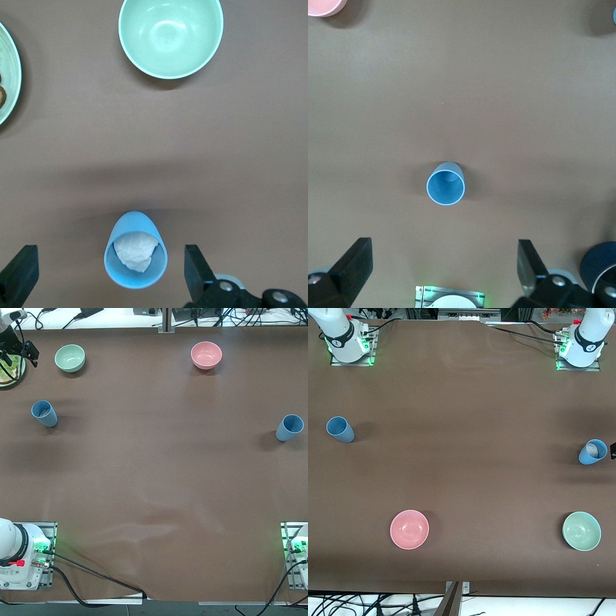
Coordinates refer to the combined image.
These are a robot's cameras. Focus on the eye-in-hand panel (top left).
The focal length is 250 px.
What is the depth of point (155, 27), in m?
0.35
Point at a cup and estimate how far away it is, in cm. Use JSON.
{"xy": [133, 226], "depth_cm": 32.3}
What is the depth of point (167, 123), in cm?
38.3
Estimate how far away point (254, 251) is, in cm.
41.1
